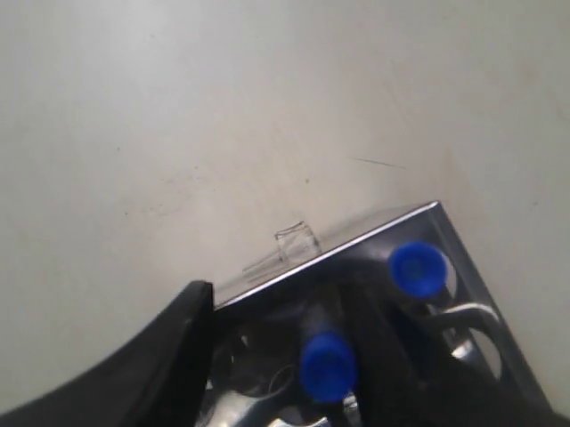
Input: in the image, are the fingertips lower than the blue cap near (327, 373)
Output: No.
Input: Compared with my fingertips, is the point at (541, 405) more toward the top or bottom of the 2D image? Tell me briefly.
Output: The point at (541, 405) is nearer the bottom of the 2D image than the fingertips.
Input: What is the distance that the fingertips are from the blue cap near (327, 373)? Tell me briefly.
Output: 33 millimeters, roughly.
